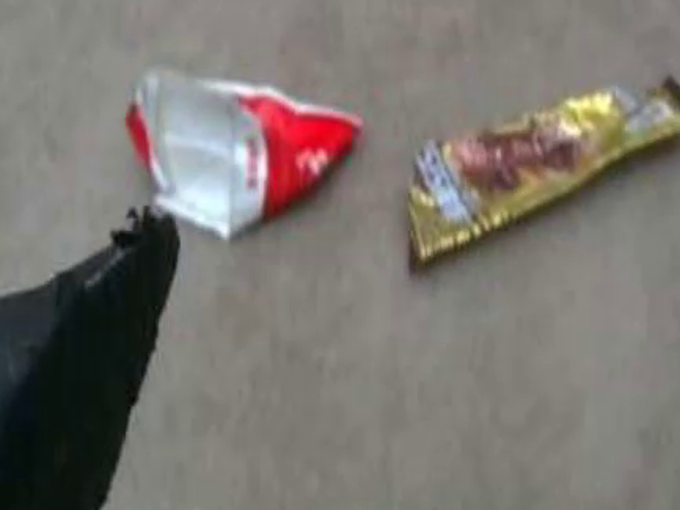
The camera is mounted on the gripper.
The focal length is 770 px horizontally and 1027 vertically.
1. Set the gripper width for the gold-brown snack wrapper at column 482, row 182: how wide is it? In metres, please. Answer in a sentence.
The true width of the gold-brown snack wrapper at column 482, row 182 is 0.062m.
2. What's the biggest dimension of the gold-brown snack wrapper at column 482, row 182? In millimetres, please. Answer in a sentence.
The estimated length of the gold-brown snack wrapper at column 482, row 182 is 193mm.
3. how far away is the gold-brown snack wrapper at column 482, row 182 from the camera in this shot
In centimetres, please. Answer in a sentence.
The z-distance from the camera to the gold-brown snack wrapper at column 482, row 182 is 49.6cm.
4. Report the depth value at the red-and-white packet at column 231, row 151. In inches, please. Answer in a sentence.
In camera coordinates, the red-and-white packet at column 231, row 151 has a depth of 19.9in.
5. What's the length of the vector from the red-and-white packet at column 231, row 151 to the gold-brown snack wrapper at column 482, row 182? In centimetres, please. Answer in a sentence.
The red-and-white packet at column 231, row 151 and the gold-brown snack wrapper at column 482, row 182 are 16.6cm apart.
